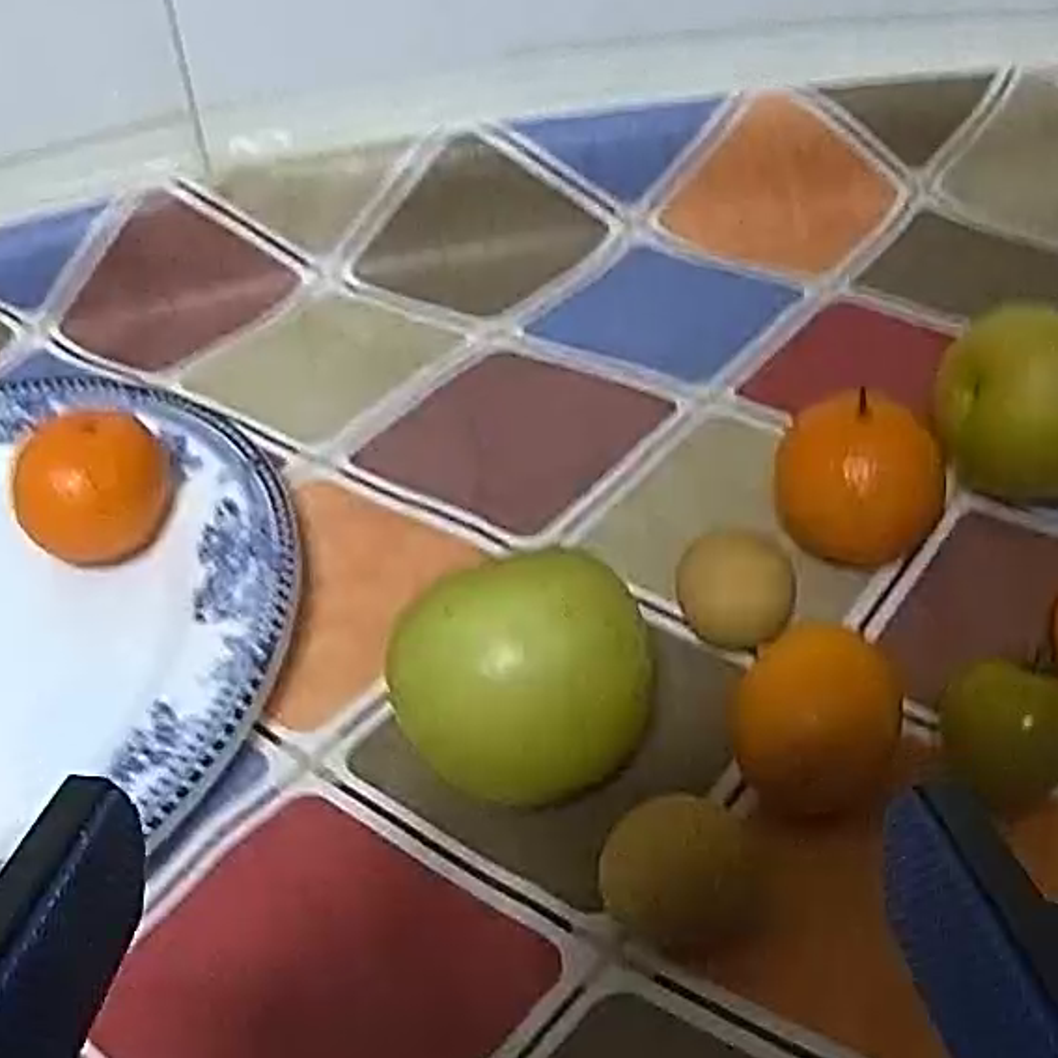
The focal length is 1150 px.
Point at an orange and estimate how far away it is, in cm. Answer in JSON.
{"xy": [820, 700], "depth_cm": 20.2}
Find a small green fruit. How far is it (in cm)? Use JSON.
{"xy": [1016, 724], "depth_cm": 19.5}
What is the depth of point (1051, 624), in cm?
24.0
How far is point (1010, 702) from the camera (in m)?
0.20
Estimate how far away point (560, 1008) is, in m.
0.18
